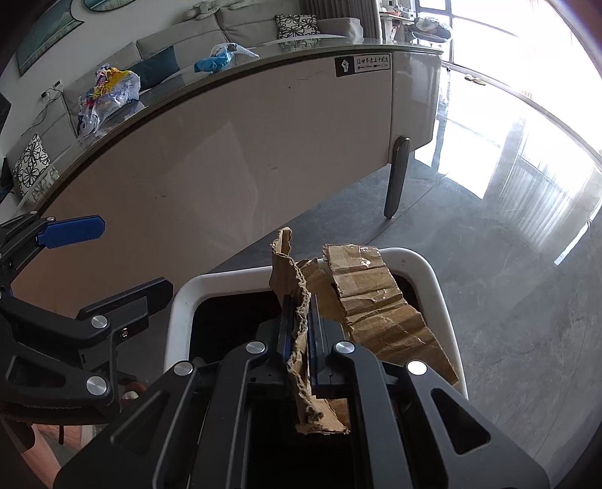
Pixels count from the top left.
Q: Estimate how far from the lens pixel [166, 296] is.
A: Roughly 3.8in.
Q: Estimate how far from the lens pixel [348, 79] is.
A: Roughly 9.4in.
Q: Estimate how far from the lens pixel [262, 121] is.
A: Roughly 8.9in.
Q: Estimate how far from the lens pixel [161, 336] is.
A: Roughly 17.3in.
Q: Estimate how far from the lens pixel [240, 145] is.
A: Roughly 9.0in.
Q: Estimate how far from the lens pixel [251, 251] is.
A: Roughly 21.6in.
